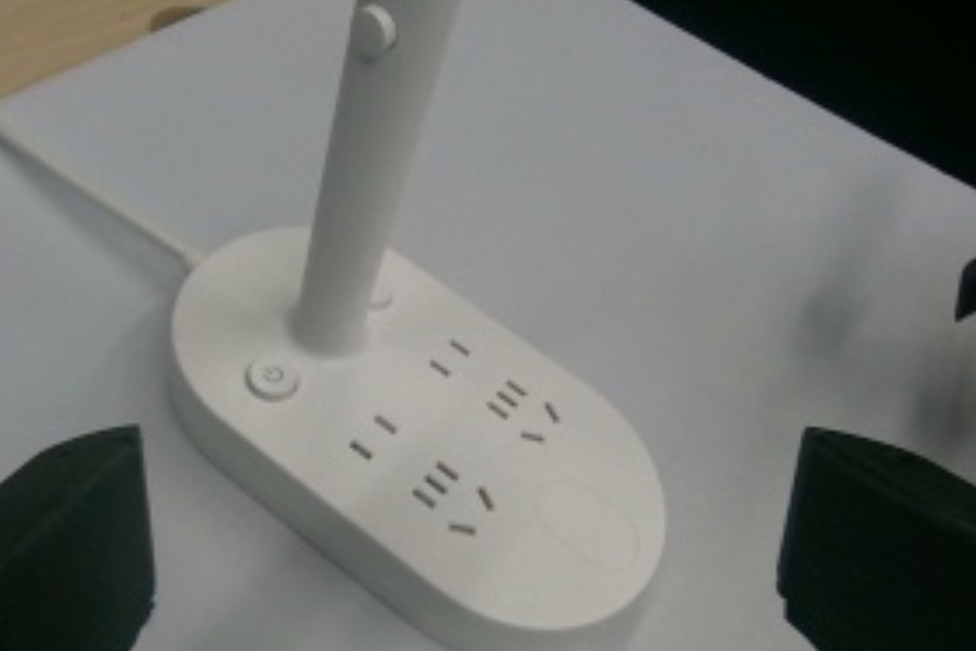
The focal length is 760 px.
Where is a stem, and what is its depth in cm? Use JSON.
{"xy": [365, 173], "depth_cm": 18.9}
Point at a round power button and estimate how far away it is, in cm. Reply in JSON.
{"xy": [274, 383], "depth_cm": 23.4}
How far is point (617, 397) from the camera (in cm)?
30.7
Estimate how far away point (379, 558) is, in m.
0.22
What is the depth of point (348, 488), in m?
0.22
